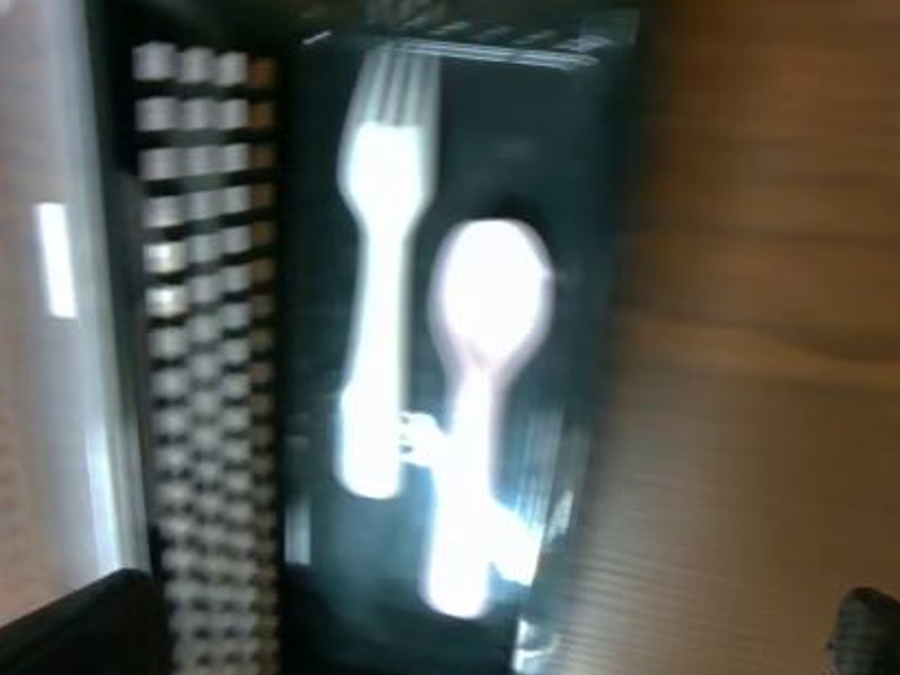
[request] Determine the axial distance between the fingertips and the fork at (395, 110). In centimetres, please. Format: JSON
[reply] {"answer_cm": 17}
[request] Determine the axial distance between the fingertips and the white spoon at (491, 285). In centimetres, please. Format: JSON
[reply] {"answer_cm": 16}
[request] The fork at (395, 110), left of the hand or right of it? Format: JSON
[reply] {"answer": "left"}
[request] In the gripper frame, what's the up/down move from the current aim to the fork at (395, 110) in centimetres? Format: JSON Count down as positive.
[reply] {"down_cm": -5}
